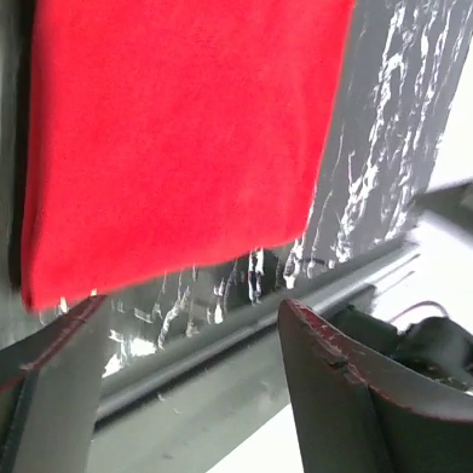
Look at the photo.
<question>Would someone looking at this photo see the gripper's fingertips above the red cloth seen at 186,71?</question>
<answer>No.</answer>
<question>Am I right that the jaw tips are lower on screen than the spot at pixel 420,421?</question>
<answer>No.</answer>
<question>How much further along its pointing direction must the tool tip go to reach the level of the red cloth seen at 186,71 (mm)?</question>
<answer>Approximately 131 millimeters.</answer>
